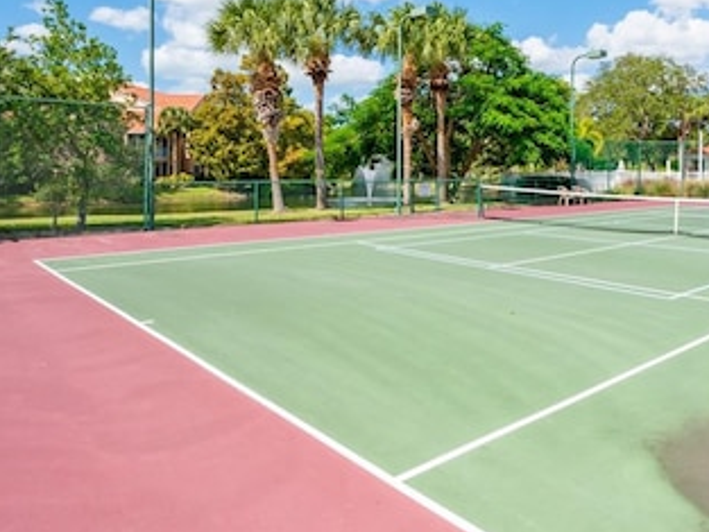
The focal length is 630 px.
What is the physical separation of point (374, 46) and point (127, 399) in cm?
2823

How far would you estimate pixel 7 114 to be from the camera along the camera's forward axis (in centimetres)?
1813

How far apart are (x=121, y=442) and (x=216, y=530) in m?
1.53

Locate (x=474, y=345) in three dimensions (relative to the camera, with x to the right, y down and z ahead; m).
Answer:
(1.34, 0.83, 6.95)

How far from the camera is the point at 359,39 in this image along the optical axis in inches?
1212

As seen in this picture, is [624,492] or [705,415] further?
[705,415]

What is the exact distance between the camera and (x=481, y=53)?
34.2 meters

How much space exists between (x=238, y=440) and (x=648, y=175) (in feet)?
140

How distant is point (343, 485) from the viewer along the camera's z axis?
13.7 feet

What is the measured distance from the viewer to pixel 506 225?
21385mm

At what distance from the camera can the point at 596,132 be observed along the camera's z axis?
220 feet

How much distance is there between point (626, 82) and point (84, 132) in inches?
2306

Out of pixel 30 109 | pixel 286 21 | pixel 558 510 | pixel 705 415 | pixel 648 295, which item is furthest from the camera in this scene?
pixel 286 21

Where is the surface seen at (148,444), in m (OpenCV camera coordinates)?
(-1.43, 1.23, 4.94)

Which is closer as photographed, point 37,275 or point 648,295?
point 648,295

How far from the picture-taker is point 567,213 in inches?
1072

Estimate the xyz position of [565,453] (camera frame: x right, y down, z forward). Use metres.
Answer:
(1.47, 1.27, 4.40)

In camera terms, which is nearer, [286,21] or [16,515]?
[16,515]

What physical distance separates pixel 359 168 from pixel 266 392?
134 feet

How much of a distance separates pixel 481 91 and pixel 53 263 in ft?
84.3

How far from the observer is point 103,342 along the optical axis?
7.66m

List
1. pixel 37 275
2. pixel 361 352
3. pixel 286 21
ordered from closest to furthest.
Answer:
pixel 361 352
pixel 37 275
pixel 286 21

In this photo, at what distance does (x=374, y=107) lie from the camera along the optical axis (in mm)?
37307
